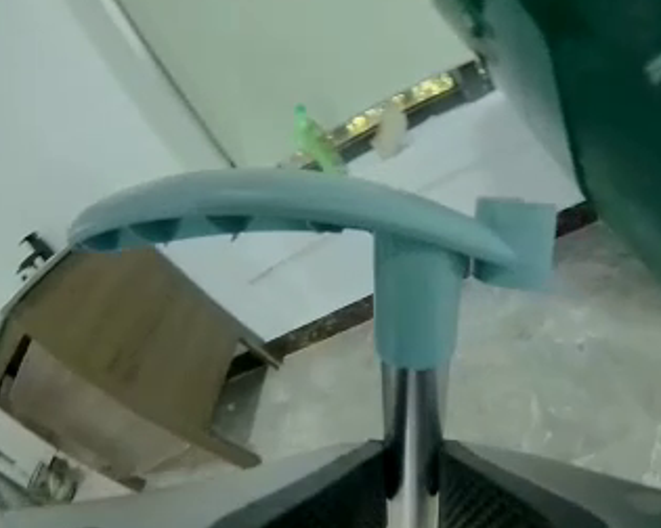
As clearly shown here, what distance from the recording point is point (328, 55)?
829 millimetres

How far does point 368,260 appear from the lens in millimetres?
967

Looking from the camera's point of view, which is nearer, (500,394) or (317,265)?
(500,394)

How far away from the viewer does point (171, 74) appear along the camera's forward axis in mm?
904

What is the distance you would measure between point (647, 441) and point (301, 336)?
1.08 m

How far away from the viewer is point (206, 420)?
2.791 feet

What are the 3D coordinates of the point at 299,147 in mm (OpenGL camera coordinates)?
(-104, 360, -987)

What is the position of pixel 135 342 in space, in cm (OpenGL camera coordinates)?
(-52.8, -19.6, -80.9)

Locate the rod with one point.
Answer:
[410, 457]

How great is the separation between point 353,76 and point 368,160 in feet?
0.81

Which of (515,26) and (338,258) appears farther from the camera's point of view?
(338,258)

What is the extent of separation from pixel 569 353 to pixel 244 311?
1.02m

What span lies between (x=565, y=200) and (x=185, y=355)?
1.21 meters

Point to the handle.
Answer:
[364, 221]

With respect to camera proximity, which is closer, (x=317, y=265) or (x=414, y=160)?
(x=414, y=160)

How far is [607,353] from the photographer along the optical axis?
489 mm

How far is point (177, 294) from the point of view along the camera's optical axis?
1.01 metres

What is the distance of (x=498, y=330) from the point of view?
0.73m

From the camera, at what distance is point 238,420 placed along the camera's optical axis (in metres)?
1.11
